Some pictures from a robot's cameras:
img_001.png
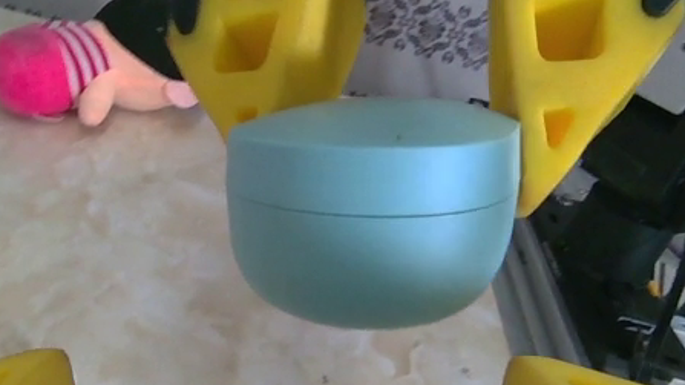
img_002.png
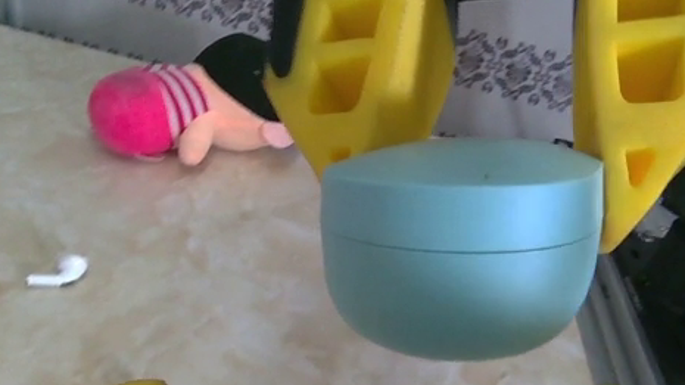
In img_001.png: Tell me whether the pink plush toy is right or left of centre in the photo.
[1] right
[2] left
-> [2] left
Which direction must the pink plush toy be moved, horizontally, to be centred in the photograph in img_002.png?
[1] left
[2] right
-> [2] right
